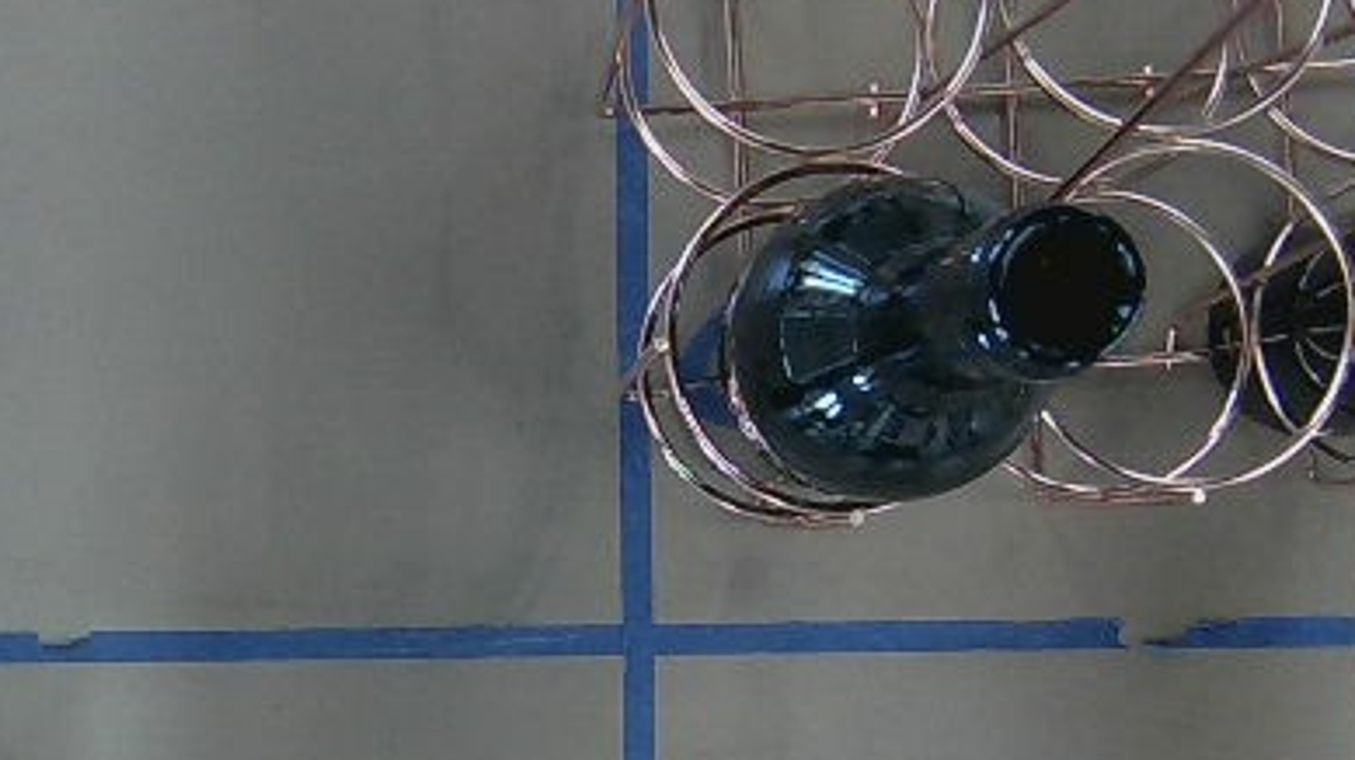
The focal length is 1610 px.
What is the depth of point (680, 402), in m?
0.402
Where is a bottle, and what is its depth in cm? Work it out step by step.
Pixel: (907, 325)
Edges: (806, 211), (1029, 421)
Size in pixels = √((1029 − 806)² + (421 − 211)²) = 306 px
Real size ≈ 6.6 cm
Distance = focal length × real size ÷ size in pixels = 1610 × 6.6 ÷ 306 = 34.7 cm
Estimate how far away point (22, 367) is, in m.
0.509
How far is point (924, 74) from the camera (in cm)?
46.4
